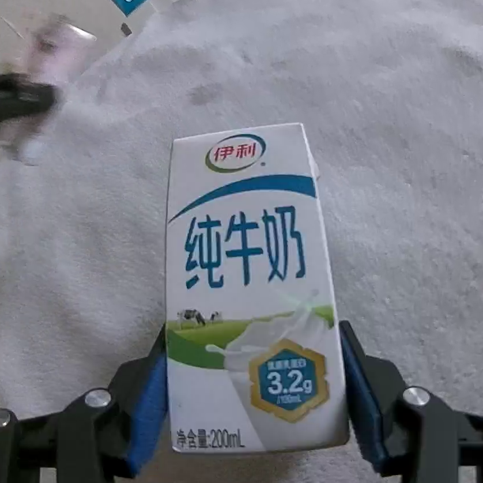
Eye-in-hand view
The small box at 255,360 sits 9 cm from the camera.
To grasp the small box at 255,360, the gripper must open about 5 cm.
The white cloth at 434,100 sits 17 cm from the camera.
